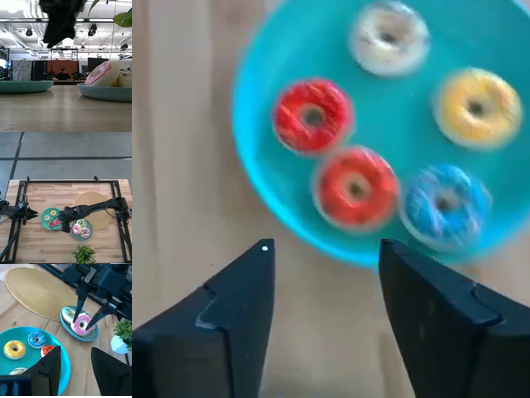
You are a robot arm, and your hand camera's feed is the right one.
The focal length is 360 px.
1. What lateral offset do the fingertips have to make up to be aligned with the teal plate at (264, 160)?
Around 1.3 inches left.
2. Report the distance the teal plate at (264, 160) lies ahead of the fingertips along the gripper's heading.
About 5.1 inches along the axis.
